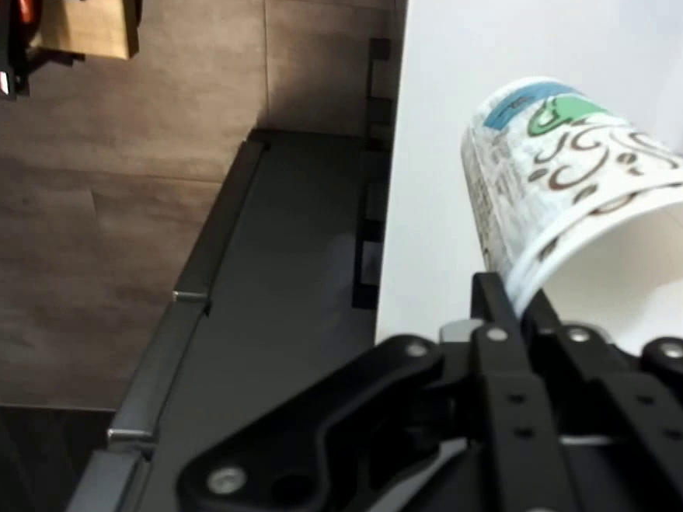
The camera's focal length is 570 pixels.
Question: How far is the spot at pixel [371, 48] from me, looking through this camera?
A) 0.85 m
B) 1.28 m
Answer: B

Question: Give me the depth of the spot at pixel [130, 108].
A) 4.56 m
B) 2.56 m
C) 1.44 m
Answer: C

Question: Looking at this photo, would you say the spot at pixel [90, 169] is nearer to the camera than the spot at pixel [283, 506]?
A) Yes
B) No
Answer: B

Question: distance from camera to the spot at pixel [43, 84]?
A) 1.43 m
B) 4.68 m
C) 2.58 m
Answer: A

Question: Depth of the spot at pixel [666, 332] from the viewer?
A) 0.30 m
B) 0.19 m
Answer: B

